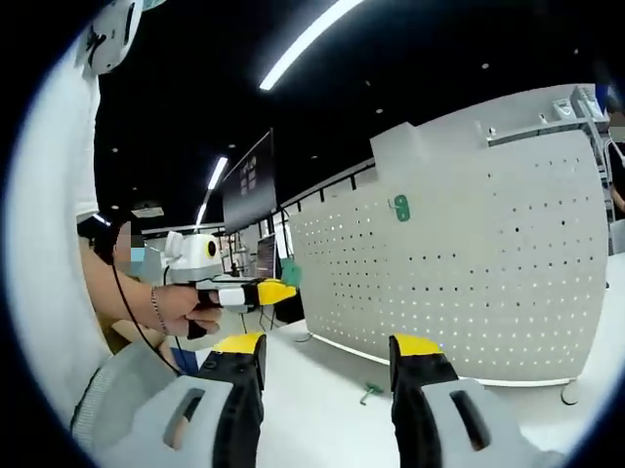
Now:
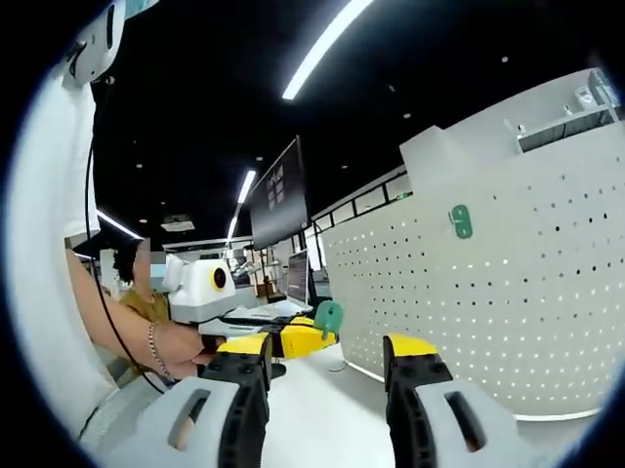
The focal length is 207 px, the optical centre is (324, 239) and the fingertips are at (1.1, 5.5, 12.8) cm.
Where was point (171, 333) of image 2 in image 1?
[171, 292]
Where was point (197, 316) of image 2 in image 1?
[195, 276]
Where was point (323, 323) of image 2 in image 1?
[287, 279]
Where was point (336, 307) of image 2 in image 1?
[297, 267]
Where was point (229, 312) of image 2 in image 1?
[217, 276]
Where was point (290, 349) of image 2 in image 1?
[264, 296]
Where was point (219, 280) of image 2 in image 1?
[211, 250]
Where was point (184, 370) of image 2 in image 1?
[179, 327]
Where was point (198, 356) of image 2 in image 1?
[192, 312]
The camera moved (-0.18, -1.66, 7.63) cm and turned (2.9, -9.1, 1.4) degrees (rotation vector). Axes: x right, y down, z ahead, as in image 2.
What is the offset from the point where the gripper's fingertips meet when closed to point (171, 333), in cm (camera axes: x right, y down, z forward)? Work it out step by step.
In image 1: (171, 292)
Lens distortion: too large to triangulate
Estimated depth ~ 15.9 cm
Right of the camera ~ -16.3 cm
Down from the camera ~ 10.1 cm
From the fingertips = (right, down, depth) - fingertips = (-16.3, 10.1, 15.9) - (1.1, 5.5, 12.8) = (-17.4, 4.6, 3.1) cm
Between the fingers? no
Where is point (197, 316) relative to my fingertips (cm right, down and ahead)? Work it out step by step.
In image 1: (195, 276)
Lens distortion: noticeable, but triangulation still works here
With the camera's turn undone = (195, 276) rotated by (-2.9, 9.1, -1.4) degrees = (237, 286)
Disparity in x = 237 - 197 = 40 px
Pixels from centre = 237 - 324 = -87 px
Depth = (focal length * move right - pixels from centre * move ahead) / disparity = (207 * (-0.18) - (-87) * 7.63) / 40 = (-37.26 - (-663.81)) / 40 = 626.55 / 40 = 15.7 cm
Right of the camera ~ -11.8 cm
Down from the camera ~ 7.1 cm
From the fingertips = (right, down, depth) - fingertips = (-11.8, 7.1, 15.7) - (1.1, 5.5, 12.8) = (-12.9, 1.6, 2.9) cm
Between the fingers? no
